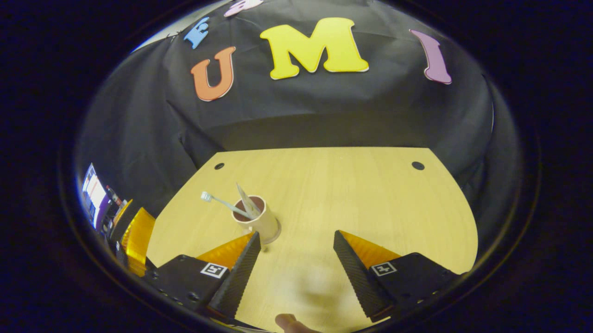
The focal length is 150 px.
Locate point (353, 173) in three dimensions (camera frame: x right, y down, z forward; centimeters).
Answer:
(17.0, 0.8, 43.6)

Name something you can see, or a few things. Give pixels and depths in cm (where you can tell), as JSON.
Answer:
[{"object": "toothbrush", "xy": [217, 200]}, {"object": "cup", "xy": [258, 220], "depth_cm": 24.2}, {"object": "table", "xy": [352, 194], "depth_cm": 36.8}]

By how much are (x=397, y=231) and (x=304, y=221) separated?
218 millimetres

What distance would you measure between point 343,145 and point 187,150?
73.1 centimetres

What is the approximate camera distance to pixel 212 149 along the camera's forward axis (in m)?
0.660

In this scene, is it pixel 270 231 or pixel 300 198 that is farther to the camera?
pixel 300 198

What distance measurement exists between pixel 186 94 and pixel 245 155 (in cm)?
48.3

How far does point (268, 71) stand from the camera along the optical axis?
0.416 m

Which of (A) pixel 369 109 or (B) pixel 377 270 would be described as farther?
(A) pixel 369 109

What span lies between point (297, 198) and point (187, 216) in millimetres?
381

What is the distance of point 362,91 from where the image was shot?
0.380 m

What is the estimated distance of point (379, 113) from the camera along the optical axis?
0.414 metres

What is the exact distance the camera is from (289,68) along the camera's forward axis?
39.4cm

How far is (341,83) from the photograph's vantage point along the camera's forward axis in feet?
1.260

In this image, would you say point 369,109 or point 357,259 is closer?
point 357,259

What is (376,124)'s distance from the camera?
0.447 meters

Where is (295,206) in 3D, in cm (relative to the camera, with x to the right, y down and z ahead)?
(-0.6, 10.1, 36.9)

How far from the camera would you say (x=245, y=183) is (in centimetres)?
47.8
